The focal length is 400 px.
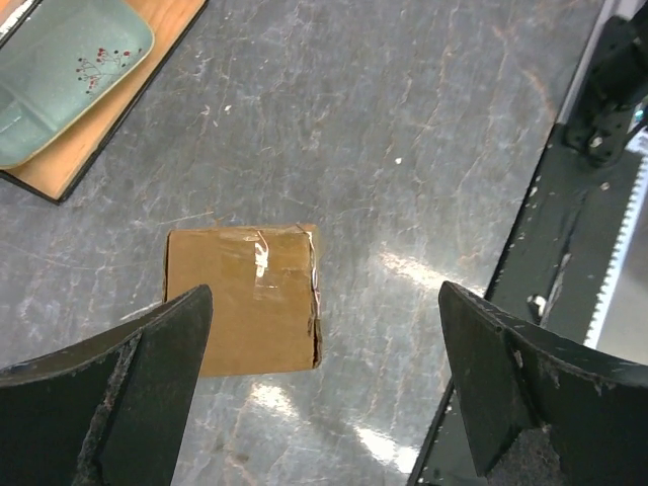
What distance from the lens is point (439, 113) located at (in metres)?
0.471

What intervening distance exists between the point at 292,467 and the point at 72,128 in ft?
1.367

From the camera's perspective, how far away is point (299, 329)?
188 mm

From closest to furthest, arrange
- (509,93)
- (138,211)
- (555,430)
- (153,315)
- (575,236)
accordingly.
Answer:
1. (555,430)
2. (153,315)
3. (138,211)
4. (575,236)
5. (509,93)

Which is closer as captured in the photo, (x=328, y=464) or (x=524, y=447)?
(x=524, y=447)

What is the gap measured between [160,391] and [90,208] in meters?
0.384

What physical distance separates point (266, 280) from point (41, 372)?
120mm

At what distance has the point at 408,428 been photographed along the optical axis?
40.5cm

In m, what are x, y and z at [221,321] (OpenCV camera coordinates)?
(-0.051, 0.036, 0.185)

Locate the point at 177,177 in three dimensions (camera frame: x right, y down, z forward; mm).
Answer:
(-166, -73, 432)

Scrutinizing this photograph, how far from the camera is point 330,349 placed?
1.353 ft

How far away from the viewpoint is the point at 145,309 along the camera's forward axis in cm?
40.5

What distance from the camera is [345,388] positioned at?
0.407 meters

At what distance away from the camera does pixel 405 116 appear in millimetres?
467

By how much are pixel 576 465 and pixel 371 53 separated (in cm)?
49.0

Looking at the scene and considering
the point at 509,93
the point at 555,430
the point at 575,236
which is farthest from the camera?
the point at 509,93

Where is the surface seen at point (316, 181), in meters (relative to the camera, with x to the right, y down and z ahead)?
(-0.015, -0.070, 0.444)

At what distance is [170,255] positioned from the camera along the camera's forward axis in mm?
187

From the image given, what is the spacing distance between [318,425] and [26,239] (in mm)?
357

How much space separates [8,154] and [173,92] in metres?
0.174

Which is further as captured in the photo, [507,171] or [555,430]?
[507,171]

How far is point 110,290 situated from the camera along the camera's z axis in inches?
15.97
